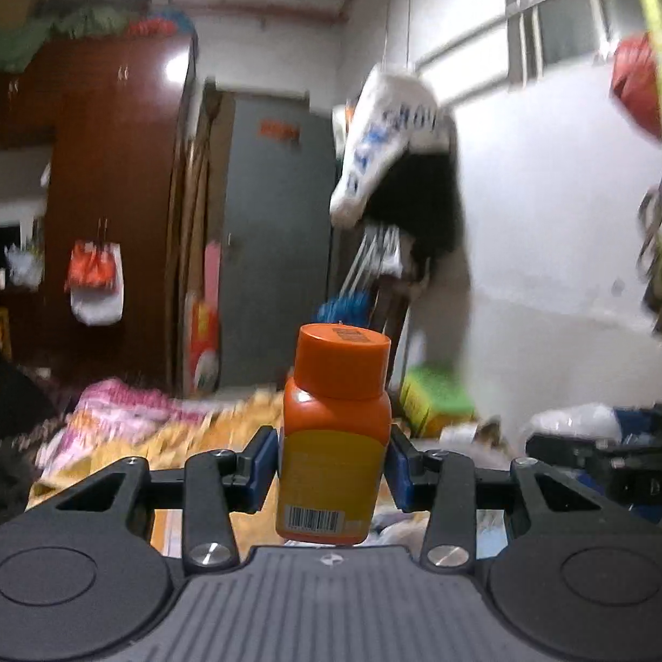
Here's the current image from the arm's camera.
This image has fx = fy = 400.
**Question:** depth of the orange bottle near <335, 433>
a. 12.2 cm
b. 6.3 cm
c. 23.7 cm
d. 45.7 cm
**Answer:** a.

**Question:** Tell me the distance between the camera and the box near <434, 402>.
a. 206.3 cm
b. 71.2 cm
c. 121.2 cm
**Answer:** c.

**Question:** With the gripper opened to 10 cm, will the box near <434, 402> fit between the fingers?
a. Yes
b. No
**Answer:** b.

